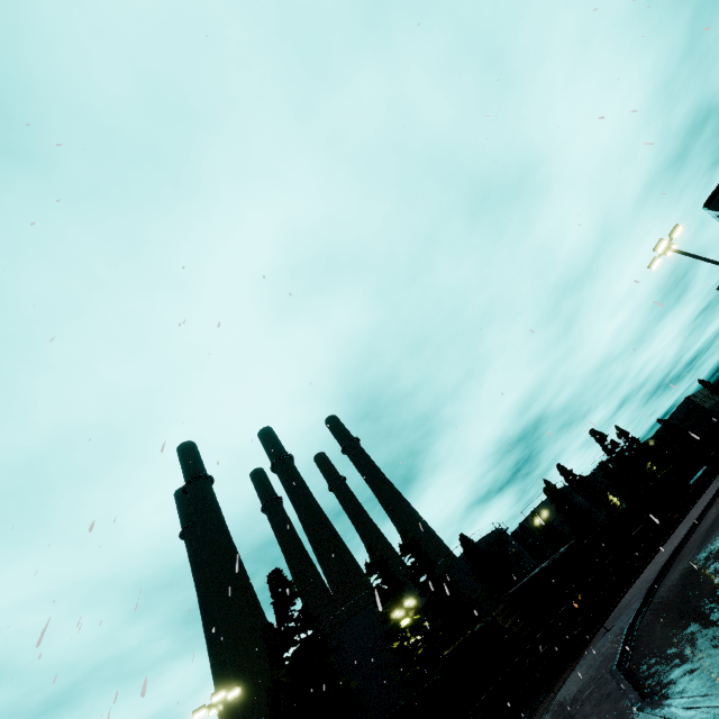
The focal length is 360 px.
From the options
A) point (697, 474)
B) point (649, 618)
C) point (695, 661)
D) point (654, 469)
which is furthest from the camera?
point (654, 469)

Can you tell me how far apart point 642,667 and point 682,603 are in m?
4.34

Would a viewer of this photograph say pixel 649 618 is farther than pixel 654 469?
No

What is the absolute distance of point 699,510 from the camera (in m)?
33.8

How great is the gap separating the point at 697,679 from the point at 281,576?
3324cm

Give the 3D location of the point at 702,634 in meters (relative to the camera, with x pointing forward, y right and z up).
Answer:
(10.82, 10.33, -8.27)

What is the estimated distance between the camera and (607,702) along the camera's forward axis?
1170 centimetres

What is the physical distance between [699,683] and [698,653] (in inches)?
78.1

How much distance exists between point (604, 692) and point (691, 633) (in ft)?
12.4

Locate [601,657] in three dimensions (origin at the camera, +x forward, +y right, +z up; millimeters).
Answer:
(17812, 11996, -14779)

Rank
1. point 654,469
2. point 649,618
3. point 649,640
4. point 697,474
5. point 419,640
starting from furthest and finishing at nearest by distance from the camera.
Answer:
point 654,469 → point 697,474 → point 419,640 → point 649,618 → point 649,640

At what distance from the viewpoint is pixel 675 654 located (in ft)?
37.0

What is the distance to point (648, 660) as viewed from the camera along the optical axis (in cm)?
1296

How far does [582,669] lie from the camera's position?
19.4m

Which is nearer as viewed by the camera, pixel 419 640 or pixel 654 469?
pixel 419 640

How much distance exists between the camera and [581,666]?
20.1 metres

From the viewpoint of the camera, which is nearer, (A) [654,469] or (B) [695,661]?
(B) [695,661]

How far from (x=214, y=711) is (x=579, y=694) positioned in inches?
740

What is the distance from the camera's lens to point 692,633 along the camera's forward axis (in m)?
11.6

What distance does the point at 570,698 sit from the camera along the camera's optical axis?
16.4 metres

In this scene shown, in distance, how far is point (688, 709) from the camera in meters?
7.21

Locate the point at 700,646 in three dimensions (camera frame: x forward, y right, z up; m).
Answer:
(10.23, 9.71, -8.17)

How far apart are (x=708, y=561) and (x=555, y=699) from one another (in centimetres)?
1051
